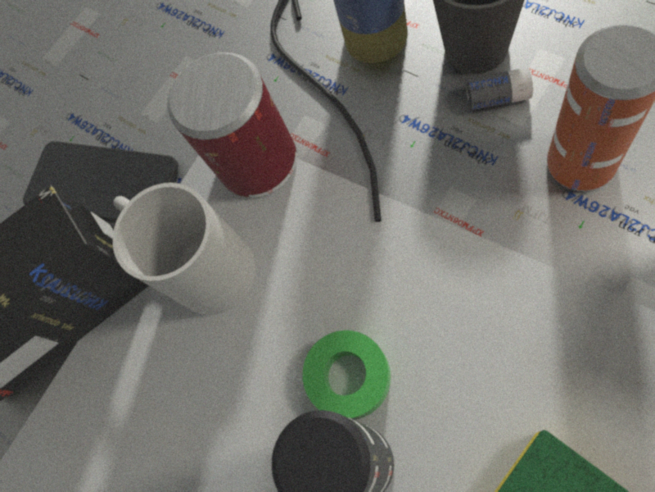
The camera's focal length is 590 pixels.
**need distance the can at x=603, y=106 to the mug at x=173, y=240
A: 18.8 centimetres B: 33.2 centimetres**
B

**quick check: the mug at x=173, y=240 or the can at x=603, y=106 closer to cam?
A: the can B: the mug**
A

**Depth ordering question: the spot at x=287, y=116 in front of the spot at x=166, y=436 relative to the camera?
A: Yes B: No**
B

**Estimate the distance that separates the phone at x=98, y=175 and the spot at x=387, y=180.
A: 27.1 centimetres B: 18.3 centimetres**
A

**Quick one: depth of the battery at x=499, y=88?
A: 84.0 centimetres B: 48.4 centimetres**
B

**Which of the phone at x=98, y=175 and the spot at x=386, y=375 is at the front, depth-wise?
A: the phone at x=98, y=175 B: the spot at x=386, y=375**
B

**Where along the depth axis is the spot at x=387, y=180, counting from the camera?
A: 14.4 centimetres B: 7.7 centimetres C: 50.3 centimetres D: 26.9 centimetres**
C

